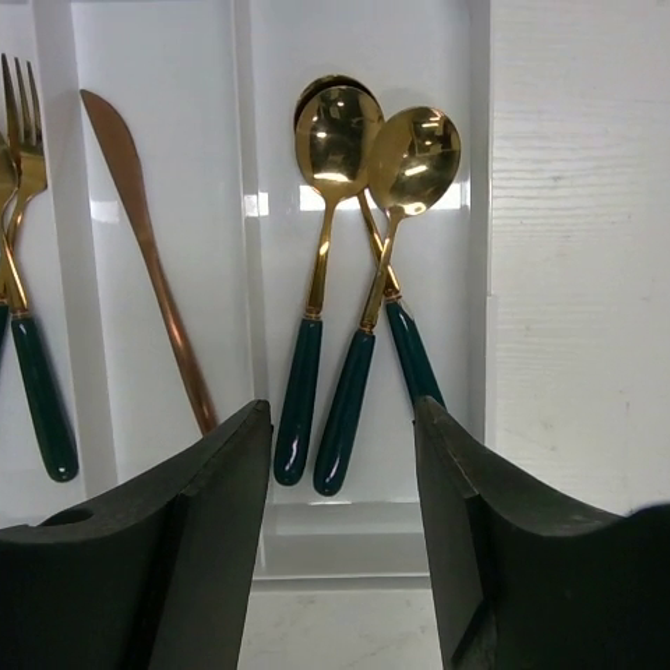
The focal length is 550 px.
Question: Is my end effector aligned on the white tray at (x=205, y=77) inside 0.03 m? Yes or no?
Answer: no

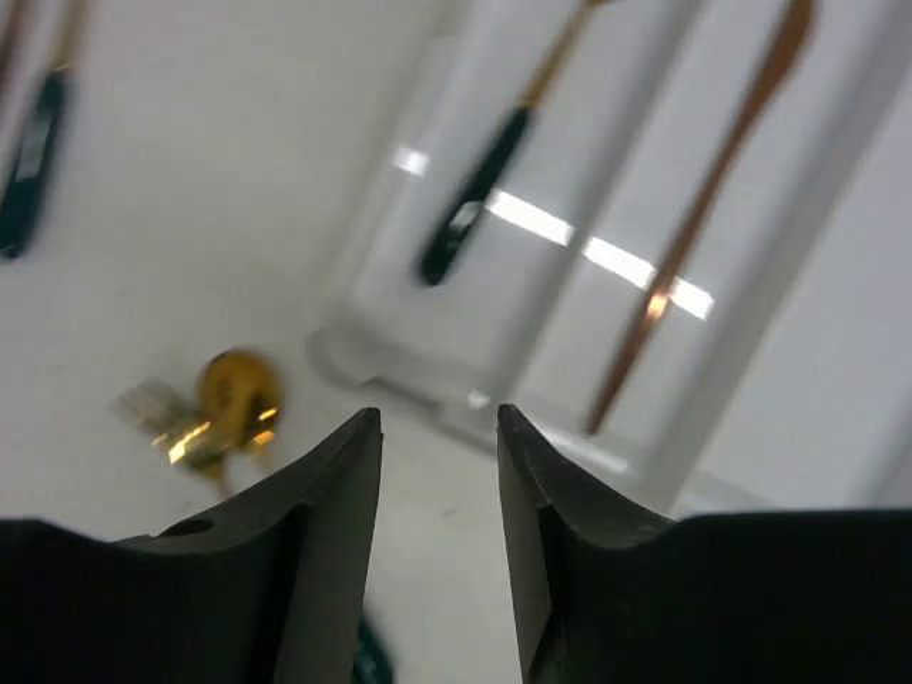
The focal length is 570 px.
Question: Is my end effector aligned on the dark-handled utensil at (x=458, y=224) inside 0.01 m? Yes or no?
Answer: no

